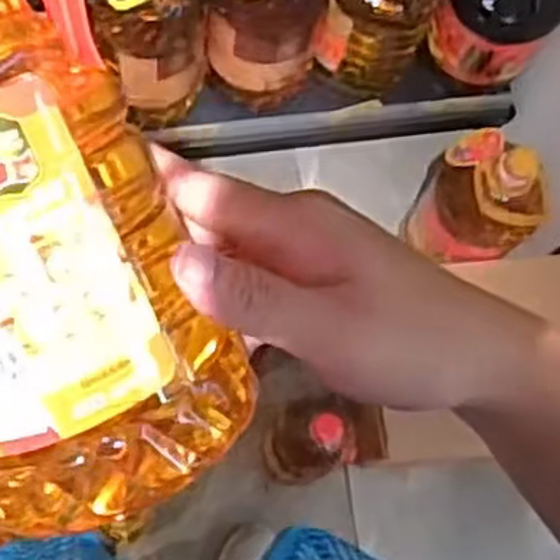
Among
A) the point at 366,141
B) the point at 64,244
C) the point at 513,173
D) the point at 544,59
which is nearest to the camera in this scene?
the point at 64,244

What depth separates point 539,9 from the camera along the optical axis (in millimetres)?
1288

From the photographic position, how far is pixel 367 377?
300 millimetres

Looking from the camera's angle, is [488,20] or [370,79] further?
[370,79]

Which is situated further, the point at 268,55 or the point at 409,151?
the point at 409,151

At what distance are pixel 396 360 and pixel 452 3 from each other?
1.06m

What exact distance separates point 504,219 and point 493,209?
0.02 m

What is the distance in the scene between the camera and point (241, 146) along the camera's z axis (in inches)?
59.27

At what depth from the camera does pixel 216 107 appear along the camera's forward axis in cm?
140.9

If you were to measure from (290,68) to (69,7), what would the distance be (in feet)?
3.59

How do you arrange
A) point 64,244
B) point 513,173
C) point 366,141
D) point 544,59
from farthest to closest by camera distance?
point 366,141
point 544,59
point 513,173
point 64,244

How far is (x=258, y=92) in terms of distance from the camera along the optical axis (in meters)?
1.40

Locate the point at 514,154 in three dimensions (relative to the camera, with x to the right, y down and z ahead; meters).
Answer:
(0.301, -0.163, 1.252)

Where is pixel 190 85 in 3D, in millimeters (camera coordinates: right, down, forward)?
(-134, -286, 1346)

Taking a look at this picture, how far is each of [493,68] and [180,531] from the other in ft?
2.69

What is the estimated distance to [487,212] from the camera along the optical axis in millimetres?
1271

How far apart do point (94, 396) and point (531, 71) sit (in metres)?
1.28

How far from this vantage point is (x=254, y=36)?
4.166 ft

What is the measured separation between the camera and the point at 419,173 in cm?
163.3

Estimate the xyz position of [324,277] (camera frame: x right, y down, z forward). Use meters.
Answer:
(0.014, -0.001, 0.301)

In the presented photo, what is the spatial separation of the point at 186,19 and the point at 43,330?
3.485 feet

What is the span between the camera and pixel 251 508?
1.42m

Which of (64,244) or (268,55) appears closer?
(64,244)
